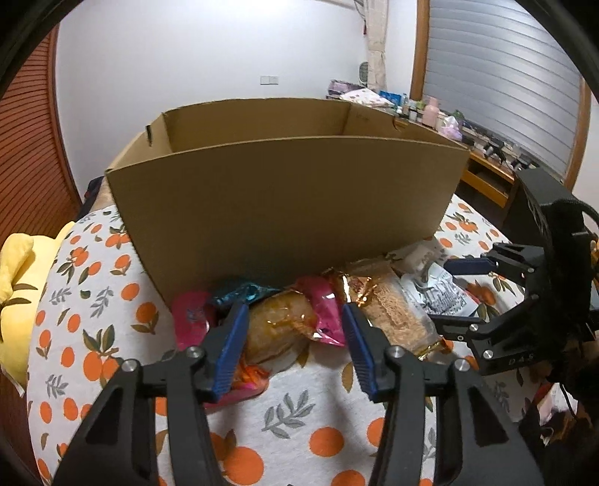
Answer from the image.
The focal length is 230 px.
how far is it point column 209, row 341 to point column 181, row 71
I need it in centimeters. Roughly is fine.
about 207 cm
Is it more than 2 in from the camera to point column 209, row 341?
yes
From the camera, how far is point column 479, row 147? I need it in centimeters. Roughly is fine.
about 113 cm
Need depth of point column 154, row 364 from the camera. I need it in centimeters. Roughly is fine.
about 7 cm
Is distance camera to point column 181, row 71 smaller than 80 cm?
no
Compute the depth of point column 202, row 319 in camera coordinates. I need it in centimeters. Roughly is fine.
about 13 cm
